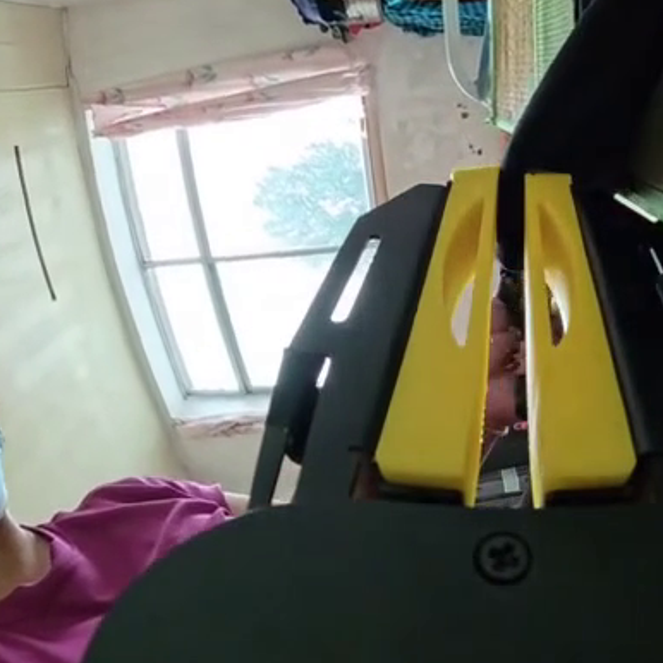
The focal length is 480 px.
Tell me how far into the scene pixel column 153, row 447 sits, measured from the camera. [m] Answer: about 5.33 meters
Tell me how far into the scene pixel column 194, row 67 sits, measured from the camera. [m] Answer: about 3.66 meters
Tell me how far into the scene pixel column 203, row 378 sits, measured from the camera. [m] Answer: about 5.81 meters
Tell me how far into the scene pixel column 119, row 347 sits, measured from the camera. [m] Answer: about 4.87 meters
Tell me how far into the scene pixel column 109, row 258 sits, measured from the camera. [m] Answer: about 4.61 meters
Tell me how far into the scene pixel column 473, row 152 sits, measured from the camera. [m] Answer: about 3.49 meters
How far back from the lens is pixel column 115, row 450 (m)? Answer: about 4.66 meters
